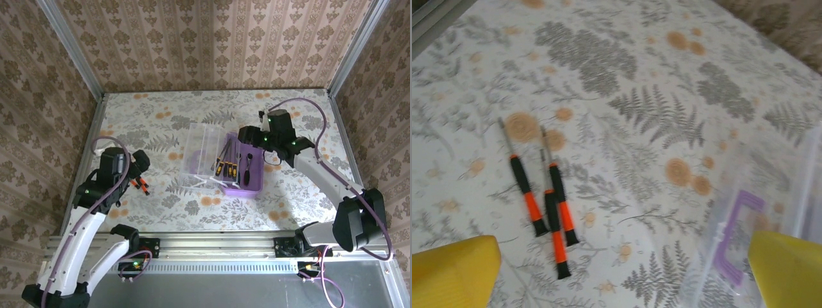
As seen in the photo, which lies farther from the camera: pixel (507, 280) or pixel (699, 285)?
pixel (699, 285)
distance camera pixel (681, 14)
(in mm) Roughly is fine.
approx. 459 mm
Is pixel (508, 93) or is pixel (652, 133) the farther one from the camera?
pixel (652, 133)
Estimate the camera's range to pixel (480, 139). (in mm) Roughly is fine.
approx. 283 mm
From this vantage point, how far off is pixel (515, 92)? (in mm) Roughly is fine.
approx. 313 mm
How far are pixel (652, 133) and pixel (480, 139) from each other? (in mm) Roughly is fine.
approx. 220 mm
